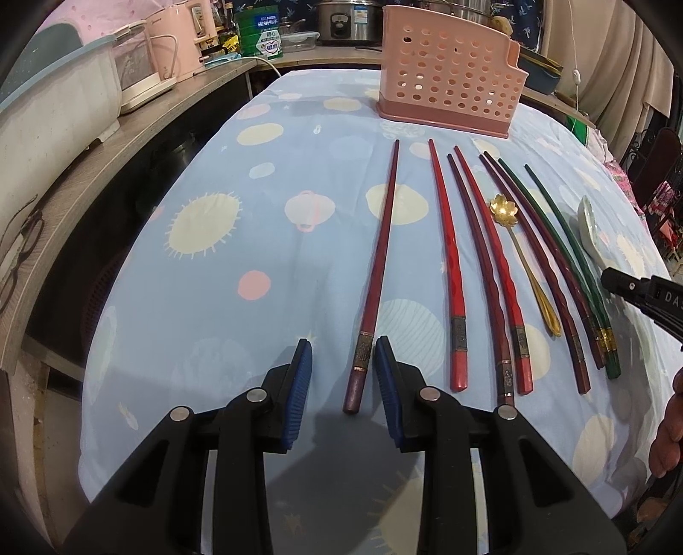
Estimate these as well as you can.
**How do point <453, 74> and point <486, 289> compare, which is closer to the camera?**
point <486, 289>

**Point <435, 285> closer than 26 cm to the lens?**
Yes.

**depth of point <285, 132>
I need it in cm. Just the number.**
24.6

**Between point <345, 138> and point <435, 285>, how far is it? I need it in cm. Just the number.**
17.7

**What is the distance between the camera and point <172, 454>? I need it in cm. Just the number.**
4.5

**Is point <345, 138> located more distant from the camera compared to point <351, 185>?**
Yes.

